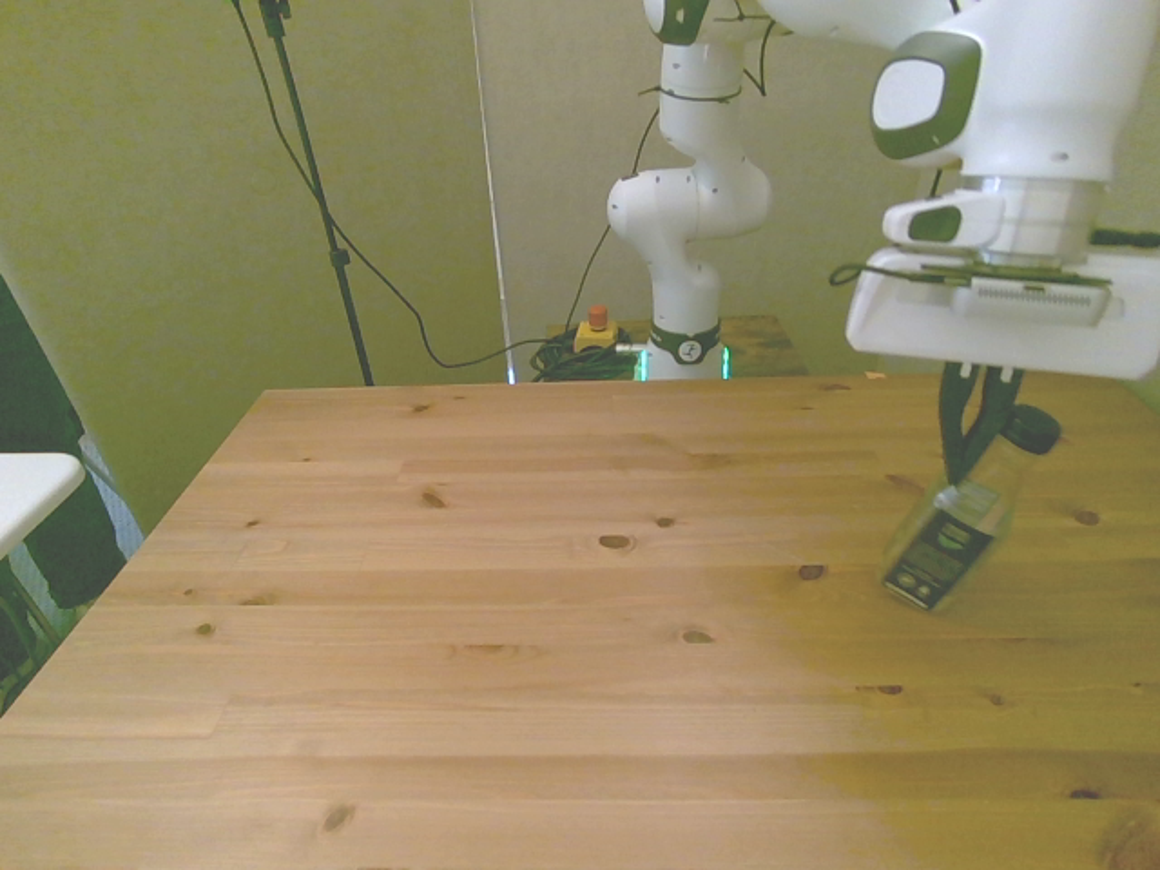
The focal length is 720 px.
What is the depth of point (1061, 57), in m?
0.42
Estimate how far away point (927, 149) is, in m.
0.50
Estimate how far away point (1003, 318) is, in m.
0.49
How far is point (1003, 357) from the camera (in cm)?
50.1
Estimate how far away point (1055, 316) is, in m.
0.48
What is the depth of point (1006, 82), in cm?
44.1
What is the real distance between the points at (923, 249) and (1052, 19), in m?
0.14
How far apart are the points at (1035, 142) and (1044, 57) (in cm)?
4.6
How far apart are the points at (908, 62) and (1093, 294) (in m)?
0.20
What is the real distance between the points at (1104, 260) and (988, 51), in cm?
15.6
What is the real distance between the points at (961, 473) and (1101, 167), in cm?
22.2
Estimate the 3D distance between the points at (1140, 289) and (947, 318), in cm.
11.2
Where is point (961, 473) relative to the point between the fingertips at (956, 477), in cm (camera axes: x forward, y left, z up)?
-1.1, 0.1, 0.3
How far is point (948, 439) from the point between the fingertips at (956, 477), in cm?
3.5
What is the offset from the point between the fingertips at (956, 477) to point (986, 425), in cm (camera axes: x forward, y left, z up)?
-3.0, -0.7, 4.0
